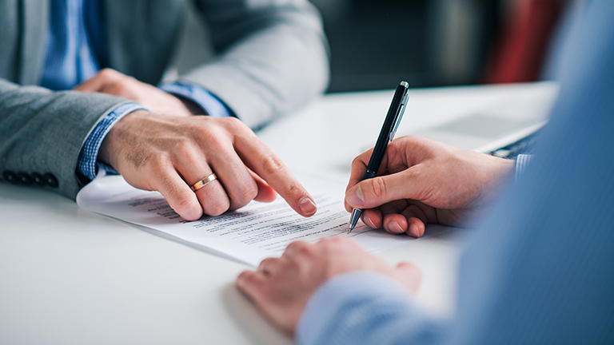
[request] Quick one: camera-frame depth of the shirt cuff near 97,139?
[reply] Its depth is about 20.3 in.
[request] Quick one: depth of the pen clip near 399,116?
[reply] Its depth is about 18.3 in.
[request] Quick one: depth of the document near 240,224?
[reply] Its depth is about 18.7 in.
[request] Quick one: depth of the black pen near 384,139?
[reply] Its depth is about 18.4 in.
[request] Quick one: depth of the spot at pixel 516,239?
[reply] Its depth is about 11.0 in.
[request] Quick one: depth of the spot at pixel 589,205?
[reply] Its depth is about 10.8 in.
